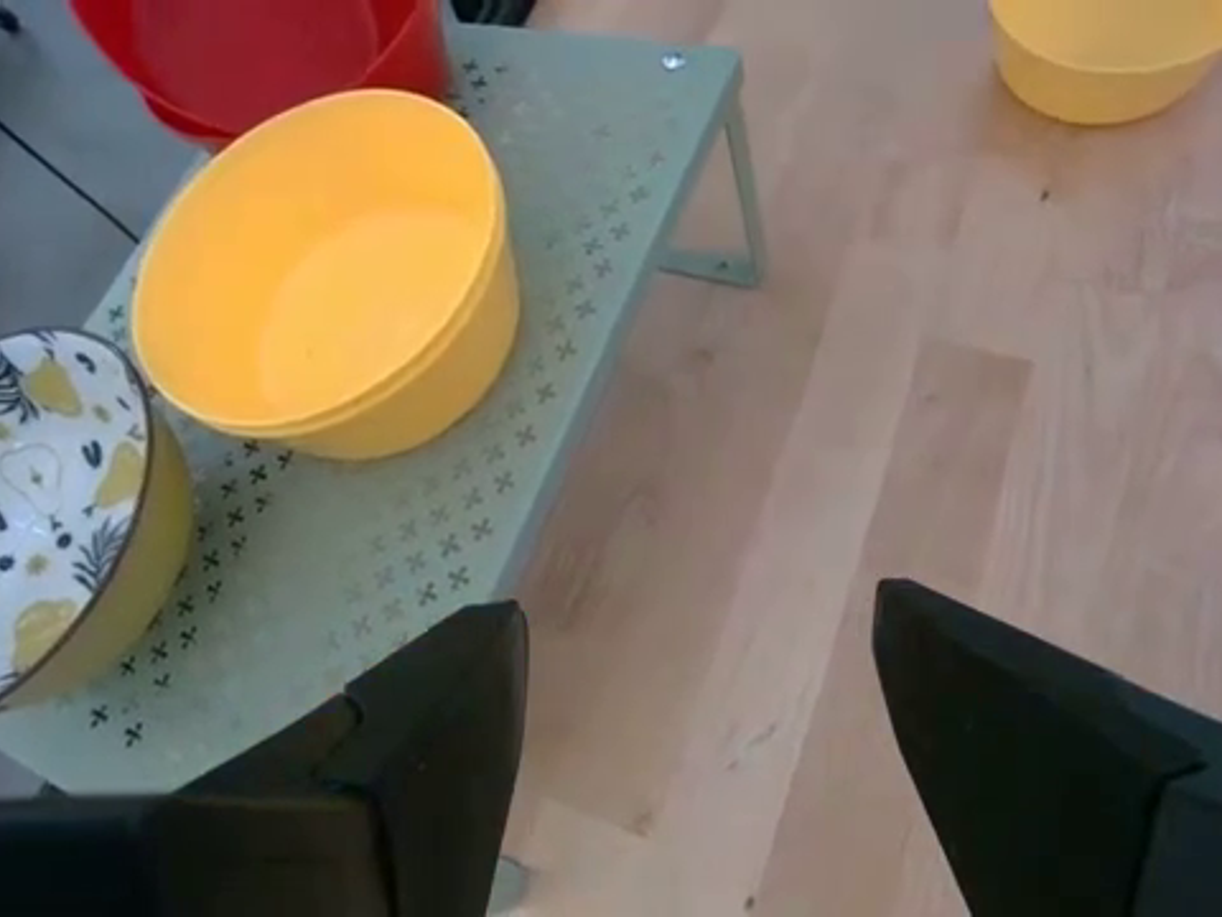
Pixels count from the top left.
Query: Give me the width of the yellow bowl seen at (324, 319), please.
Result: 11.4 centimeters.
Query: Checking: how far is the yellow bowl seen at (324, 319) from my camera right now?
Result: 27.2 centimeters.
